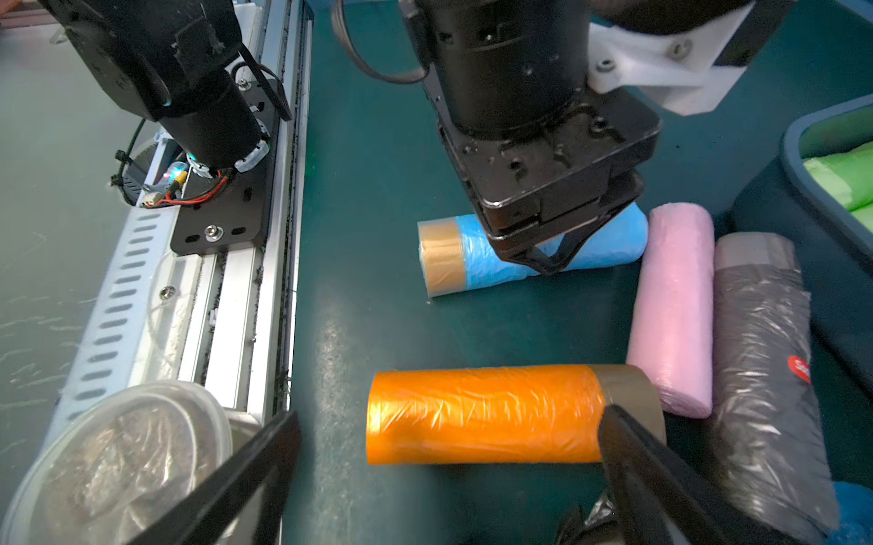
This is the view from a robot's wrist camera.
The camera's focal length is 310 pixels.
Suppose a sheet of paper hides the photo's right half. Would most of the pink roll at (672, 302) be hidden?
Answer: Yes.
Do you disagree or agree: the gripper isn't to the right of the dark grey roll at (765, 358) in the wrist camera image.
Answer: Agree.
